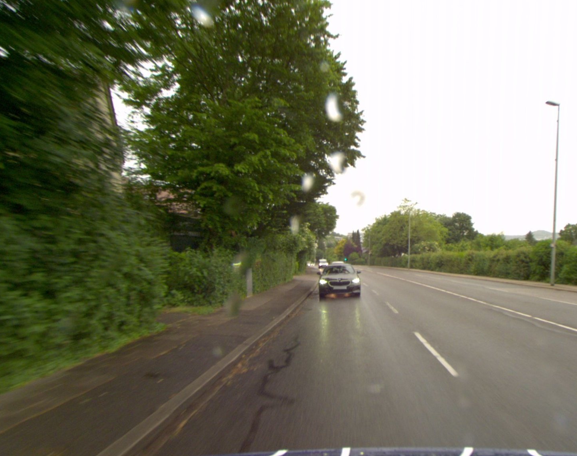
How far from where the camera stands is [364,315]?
10560 mm

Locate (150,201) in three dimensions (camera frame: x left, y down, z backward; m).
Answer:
(4.57, -0.84, -13.59)

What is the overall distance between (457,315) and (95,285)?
29.2 ft

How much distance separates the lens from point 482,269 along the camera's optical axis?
31.5m

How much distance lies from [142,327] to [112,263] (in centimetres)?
195

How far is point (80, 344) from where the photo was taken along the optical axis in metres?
5.62

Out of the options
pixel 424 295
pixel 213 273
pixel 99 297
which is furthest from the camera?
pixel 424 295

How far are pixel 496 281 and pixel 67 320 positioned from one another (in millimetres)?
26510

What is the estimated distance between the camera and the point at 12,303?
4.68 metres

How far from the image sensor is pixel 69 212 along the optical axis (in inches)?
254

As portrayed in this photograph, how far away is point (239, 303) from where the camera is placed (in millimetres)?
13529

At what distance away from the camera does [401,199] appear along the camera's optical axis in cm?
6854

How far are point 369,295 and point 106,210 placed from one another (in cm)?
1308

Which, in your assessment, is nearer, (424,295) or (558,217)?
(424,295)

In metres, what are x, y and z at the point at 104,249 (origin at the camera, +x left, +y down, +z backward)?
(2.75, 0.36, -6.12)

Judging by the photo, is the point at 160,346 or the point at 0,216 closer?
the point at 0,216

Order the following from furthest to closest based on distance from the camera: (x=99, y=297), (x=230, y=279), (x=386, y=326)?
(x=230, y=279) → (x=386, y=326) → (x=99, y=297)

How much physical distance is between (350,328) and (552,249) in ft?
65.4

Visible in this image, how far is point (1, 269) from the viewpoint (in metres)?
4.23

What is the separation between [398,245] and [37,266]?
69056 millimetres

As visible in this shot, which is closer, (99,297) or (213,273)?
(99,297)

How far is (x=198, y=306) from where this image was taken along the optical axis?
433 inches

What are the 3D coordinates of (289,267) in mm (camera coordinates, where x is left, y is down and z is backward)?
(-246, 2864, -25877)
